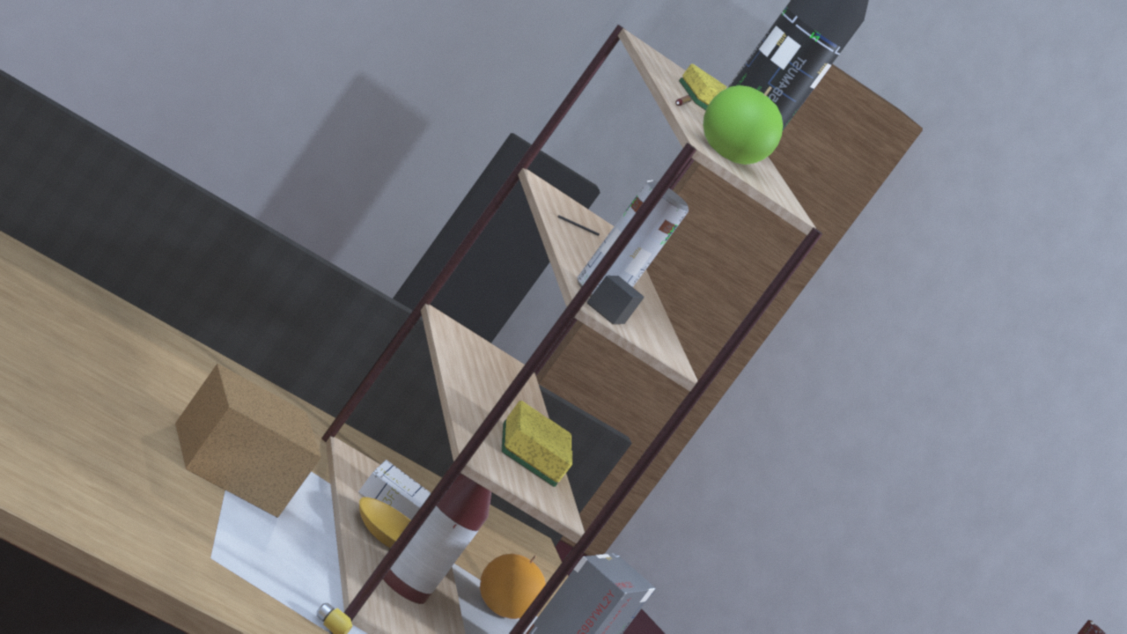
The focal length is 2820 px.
Euclidean the sponge at (536, 443)–the bottle at (440, 541) (cm):
16
point (646, 109) distance from viewpoint (cm):
676
more distant: the box at (394, 490) or point (78, 72):
point (78, 72)
the block at (615, 299) z-depth (cm):
288
the sponge at (536, 443)-to-point (637, 630) depth gap (cm):
329
the block at (615, 299) / the box at (394, 490) distance (cm):
51
camera depth of point (209, 435) (cm):
301
depth at point (248, 540) (cm):
296
